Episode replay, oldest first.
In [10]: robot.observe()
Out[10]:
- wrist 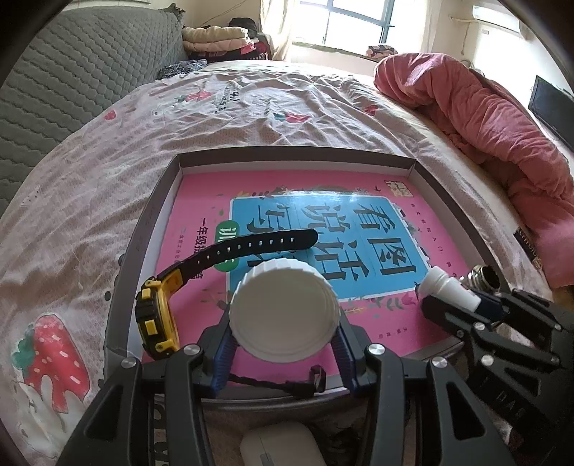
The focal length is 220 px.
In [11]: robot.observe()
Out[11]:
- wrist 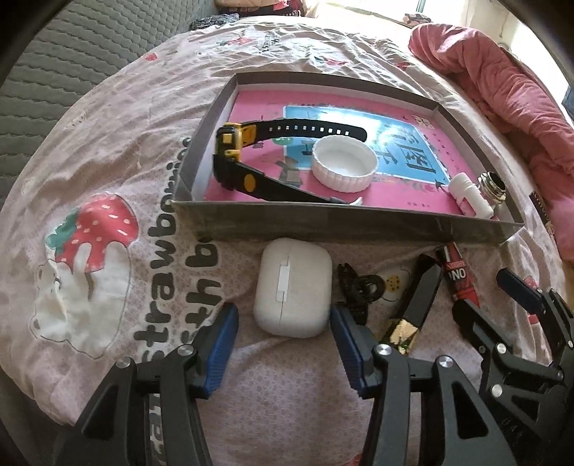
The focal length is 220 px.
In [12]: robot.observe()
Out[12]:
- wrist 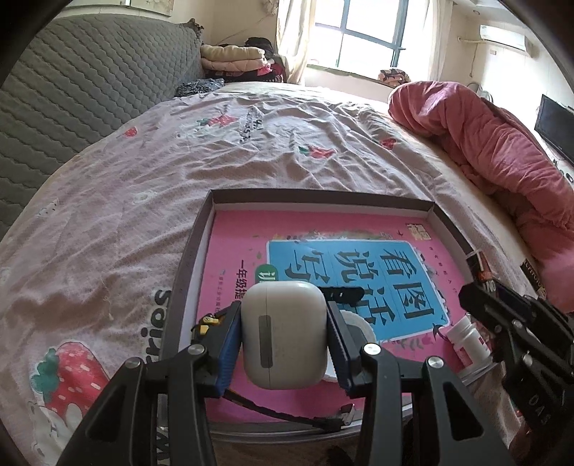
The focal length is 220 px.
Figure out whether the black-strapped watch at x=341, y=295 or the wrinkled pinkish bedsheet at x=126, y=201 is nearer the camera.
the black-strapped watch
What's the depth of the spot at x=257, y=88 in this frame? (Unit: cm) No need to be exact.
101 centimeters
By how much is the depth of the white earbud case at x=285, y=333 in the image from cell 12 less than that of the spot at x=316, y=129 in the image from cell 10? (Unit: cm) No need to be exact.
22 centimeters
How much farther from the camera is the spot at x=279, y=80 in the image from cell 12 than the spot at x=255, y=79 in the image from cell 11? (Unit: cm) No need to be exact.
119 centimeters
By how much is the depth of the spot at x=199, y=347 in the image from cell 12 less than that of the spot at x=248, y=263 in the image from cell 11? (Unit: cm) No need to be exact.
6 centimeters
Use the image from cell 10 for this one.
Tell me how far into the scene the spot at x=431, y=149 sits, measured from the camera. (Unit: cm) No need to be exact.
32 centimeters
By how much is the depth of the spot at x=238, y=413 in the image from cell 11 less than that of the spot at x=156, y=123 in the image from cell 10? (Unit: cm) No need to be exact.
22 centimeters
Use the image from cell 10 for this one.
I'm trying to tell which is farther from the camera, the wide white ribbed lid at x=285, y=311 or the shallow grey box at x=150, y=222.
the shallow grey box
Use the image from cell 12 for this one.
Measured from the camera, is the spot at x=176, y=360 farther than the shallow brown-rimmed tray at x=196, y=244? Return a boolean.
false
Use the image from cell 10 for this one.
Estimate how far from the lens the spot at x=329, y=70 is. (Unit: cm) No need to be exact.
102 centimeters
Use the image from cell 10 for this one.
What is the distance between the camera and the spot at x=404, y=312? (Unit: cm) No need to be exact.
14 centimeters
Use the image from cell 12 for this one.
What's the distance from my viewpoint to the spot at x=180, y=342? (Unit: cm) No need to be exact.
13 centimeters
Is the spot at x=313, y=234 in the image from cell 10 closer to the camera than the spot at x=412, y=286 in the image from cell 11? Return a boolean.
false
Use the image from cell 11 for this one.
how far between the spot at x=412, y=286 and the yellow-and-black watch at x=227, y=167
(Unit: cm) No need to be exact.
14 centimeters
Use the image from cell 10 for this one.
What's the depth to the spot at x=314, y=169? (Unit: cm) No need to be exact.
24 centimeters
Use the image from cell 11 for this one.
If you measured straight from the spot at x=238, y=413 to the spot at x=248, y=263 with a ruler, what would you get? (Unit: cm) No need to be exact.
9 centimeters
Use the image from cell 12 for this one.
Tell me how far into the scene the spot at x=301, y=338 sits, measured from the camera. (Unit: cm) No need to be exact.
10 centimeters
